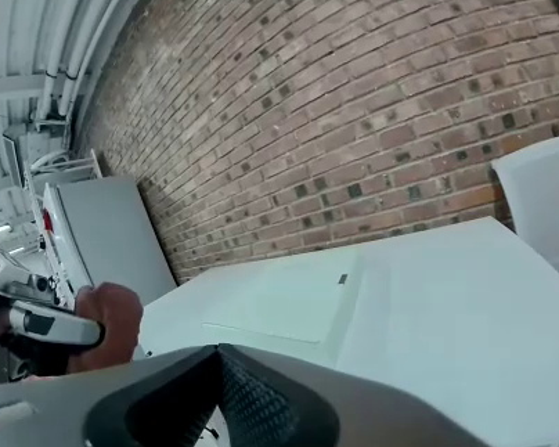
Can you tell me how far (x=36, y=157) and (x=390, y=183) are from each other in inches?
128.42

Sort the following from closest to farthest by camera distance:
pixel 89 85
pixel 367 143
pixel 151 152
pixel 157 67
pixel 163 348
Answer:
pixel 163 348
pixel 367 143
pixel 157 67
pixel 151 152
pixel 89 85

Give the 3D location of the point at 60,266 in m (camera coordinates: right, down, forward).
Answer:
(-1.553, 0.283, 0.958)

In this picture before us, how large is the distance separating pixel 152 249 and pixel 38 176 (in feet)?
3.934

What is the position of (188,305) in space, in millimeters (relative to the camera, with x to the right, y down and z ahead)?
(-313, 292, 658)

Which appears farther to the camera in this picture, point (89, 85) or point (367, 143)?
point (89, 85)

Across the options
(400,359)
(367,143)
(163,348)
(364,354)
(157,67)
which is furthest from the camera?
(157,67)

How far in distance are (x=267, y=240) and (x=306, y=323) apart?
644mm

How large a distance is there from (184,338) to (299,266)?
342mm

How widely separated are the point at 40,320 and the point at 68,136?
2737 millimetres

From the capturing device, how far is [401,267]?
0.467 m

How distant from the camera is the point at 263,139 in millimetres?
802

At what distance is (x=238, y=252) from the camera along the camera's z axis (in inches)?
39.64

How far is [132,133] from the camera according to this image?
1.157 meters

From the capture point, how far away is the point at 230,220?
982 millimetres

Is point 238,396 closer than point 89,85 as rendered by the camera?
Yes

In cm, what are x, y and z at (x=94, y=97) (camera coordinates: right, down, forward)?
(-155.8, -122.0, 128.0)

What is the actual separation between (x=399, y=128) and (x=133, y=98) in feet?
4.779

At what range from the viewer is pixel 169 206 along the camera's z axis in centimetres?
116.1

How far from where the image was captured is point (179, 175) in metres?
1.057

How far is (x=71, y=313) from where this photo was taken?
0.448 feet

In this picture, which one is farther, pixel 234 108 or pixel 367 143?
pixel 234 108

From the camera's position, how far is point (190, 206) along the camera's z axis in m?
1.080
